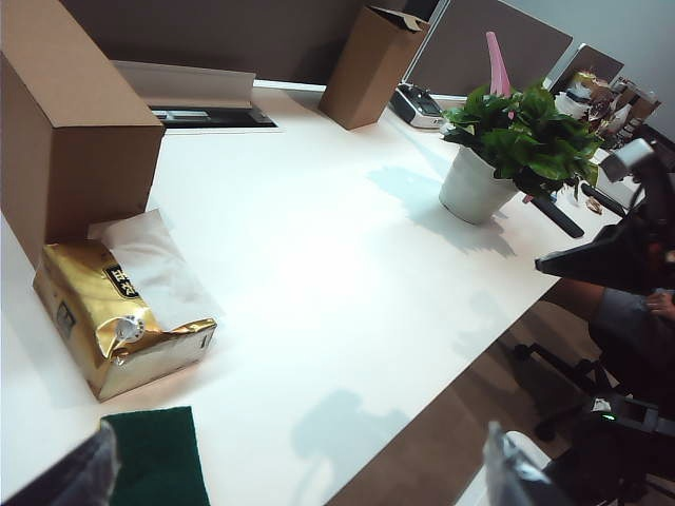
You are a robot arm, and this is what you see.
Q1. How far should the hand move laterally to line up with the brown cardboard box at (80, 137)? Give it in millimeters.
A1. 202 millimeters left

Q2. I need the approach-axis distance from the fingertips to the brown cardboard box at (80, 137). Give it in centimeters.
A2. 30.7 centimeters

